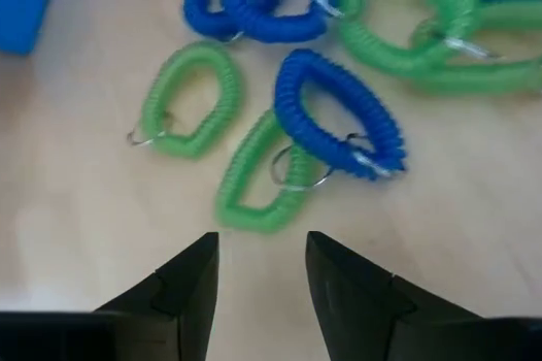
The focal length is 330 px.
**Does nudging the green coil at column 201, row 55 on its right side, as the camera sees it, move it closer or farther, relative to the green spring keychain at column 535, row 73?**
farther

**A laser rangefinder at the camera fires one pulse that strikes both the green coil at column 201, row 55 and the green spring keychain. Does the reflection off the green coil at column 201, row 55 come back later?**
yes

**From the camera's view, the space between the green spring keychain and the green coil at column 201, row 55 lies on which side of the green coil at column 201, row 55, right or left?**
right

**Switching sharp focus from the green spring keychain to the green coil at column 201, row 55, should the focus distance move farther or nearer?**
farther

